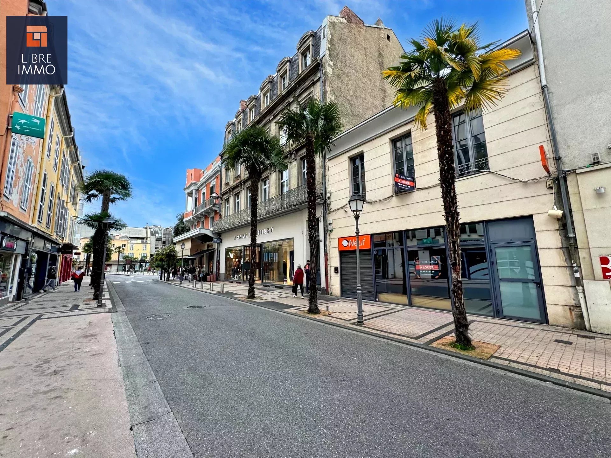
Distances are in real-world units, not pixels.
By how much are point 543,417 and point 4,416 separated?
21.2 feet

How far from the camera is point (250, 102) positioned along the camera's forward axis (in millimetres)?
24766

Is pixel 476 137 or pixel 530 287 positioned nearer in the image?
pixel 530 287

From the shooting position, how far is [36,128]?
392 inches

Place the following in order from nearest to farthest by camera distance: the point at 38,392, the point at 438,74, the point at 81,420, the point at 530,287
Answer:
the point at 81,420
the point at 38,392
the point at 438,74
the point at 530,287

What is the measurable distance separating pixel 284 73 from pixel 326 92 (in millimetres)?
6610

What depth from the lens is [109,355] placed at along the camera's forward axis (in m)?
5.30

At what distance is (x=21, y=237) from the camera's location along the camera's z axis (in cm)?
1217

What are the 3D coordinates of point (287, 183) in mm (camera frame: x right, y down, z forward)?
(-1282, -3256, 18859)

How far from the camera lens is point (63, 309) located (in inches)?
416

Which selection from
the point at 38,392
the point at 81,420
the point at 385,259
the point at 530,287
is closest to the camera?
the point at 81,420

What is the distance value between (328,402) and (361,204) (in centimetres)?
626

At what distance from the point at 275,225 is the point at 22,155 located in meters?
13.2

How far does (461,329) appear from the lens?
575cm

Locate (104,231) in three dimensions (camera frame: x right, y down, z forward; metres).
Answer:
(-10.86, 0.15, 14.31)

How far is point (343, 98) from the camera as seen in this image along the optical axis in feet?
53.3

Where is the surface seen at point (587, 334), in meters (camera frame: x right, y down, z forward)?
(6.79, 2.54, 6.36)

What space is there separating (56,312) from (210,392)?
10.0 metres

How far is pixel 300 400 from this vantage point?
3.52 meters

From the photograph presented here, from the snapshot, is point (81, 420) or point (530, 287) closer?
point (81, 420)

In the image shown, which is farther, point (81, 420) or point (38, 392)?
point (38, 392)

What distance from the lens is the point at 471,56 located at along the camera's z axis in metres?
5.90

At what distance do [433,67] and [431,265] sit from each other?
6.63 meters
